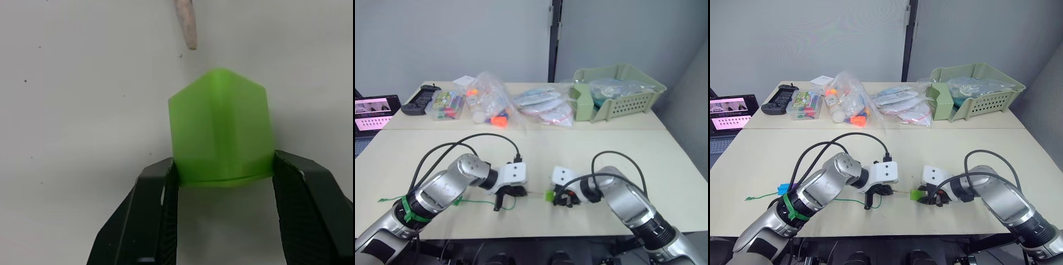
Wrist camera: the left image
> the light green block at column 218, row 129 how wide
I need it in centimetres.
3.0 centimetres
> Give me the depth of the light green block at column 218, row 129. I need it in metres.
0.078 metres
